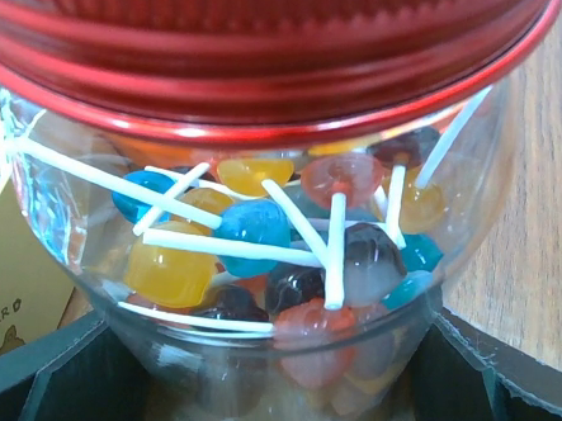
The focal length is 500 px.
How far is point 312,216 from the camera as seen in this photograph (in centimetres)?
6.7

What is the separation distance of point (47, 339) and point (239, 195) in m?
0.06

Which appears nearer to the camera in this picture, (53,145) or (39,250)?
(53,145)

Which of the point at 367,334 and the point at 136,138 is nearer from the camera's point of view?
the point at 136,138

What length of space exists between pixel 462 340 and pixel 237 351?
0.05 metres

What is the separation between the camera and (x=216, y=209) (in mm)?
66

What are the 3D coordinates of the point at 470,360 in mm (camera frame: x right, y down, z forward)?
(35, 28, 89)

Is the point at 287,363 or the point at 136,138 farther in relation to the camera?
the point at 287,363

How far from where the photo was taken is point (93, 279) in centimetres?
7.4

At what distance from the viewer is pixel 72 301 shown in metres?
0.16

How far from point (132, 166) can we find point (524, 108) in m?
0.19

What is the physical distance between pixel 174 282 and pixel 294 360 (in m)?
0.02

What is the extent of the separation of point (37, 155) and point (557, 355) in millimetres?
147

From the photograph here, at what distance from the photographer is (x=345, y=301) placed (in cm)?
7.1

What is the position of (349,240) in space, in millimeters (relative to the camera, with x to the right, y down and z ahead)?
(10, 4, 69)

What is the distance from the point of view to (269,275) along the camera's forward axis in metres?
0.07

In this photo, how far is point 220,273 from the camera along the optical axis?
7.0cm

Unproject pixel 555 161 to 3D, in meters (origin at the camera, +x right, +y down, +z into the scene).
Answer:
(0.106, -0.019, 0.185)

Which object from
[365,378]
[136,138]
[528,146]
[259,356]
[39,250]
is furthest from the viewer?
[528,146]

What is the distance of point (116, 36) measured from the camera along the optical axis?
0.04 metres

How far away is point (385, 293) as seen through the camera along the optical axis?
7.3cm

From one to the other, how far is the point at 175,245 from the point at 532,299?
0.426 feet

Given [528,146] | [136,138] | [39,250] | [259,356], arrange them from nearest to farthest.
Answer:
[136,138] < [259,356] < [39,250] < [528,146]
